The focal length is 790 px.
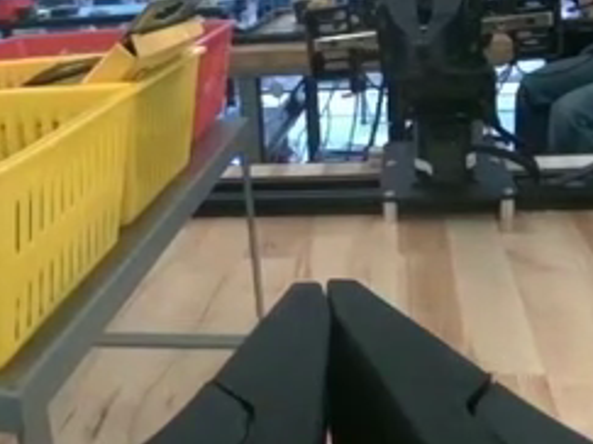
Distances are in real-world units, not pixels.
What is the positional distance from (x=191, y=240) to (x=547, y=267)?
316 millimetres

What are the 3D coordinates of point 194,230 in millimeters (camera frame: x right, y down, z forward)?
(-100, 8, 764)

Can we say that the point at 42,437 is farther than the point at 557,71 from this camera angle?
No

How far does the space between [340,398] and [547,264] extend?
0.58m

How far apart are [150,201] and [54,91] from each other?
0.06 meters

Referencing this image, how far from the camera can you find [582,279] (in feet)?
1.99

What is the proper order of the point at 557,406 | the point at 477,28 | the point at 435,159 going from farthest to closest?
the point at 435,159 → the point at 477,28 → the point at 557,406

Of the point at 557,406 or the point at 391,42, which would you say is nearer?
the point at 557,406

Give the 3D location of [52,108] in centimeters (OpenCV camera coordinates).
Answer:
(-8.7, -4.0, 27.6)

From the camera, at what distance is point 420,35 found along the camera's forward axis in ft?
1.84

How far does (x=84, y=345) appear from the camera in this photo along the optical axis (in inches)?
9.25

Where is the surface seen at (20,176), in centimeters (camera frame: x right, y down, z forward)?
(-6.6, -1.1, 18.7)

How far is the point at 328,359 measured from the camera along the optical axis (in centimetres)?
8.4

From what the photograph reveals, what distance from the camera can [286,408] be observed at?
2.74 inches

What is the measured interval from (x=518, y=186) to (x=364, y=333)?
2.318ft

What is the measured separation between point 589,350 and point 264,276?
254 mm

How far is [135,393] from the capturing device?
48.4 cm

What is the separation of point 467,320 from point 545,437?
0.50 m

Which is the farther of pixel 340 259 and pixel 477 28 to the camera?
pixel 340 259

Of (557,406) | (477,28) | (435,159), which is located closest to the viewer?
(557,406)

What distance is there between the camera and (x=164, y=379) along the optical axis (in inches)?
19.76

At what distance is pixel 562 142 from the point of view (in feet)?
7.55

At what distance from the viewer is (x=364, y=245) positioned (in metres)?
0.70
